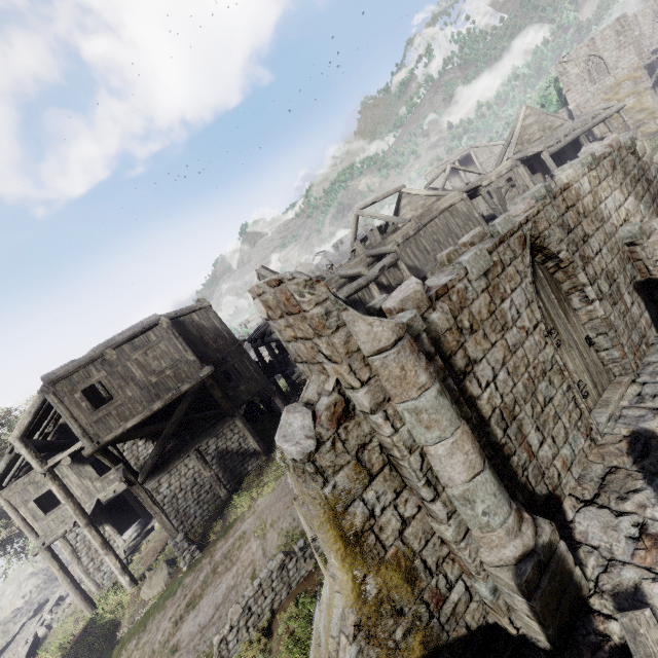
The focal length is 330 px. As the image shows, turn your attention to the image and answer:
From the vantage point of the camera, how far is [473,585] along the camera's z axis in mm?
4633

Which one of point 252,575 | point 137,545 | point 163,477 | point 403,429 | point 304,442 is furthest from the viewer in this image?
point 137,545

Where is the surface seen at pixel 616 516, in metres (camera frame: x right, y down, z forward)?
(4.58, 2.99, 5.24)

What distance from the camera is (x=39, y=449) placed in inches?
546

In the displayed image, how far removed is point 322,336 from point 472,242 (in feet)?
14.3

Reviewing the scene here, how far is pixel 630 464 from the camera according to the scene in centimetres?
582

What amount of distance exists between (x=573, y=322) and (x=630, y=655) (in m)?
5.46

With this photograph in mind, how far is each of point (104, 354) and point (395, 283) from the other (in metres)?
15.2

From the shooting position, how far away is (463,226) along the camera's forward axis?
75.4 feet

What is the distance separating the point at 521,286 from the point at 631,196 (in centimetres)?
592

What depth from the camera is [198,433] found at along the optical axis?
1565 cm

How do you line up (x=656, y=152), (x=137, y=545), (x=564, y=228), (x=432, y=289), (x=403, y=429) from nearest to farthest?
(x=403, y=429) → (x=432, y=289) → (x=564, y=228) → (x=137, y=545) → (x=656, y=152)

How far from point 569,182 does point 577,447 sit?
5.71 metres

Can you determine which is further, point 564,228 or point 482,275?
point 564,228

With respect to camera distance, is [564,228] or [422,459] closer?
[422,459]

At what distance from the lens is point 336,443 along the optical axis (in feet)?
12.6

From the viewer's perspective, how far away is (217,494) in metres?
15.7

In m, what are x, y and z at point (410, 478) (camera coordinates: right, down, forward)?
(1.02, 1.86, 4.09)

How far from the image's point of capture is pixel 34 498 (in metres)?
14.8

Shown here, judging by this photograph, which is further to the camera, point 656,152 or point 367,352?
point 656,152

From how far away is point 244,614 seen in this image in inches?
326

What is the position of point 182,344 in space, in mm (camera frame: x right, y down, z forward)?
(-6130, 667, 13766)

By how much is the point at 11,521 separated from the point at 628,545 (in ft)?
103
